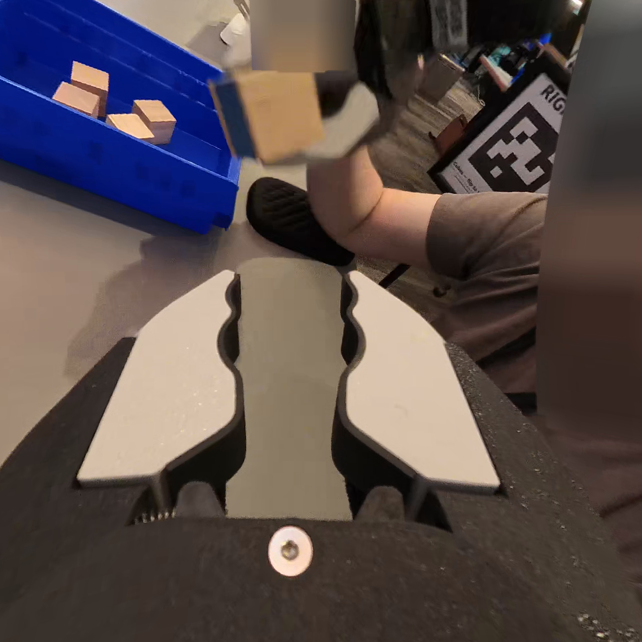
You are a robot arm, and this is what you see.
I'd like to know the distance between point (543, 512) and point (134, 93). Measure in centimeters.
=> Around 60 cm.
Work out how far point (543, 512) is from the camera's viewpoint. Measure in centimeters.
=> That's 6 cm.
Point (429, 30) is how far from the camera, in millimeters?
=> Its depth is about 232 mm.
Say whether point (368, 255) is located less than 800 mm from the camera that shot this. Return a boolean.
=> true
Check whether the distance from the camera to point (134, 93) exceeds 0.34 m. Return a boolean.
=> true
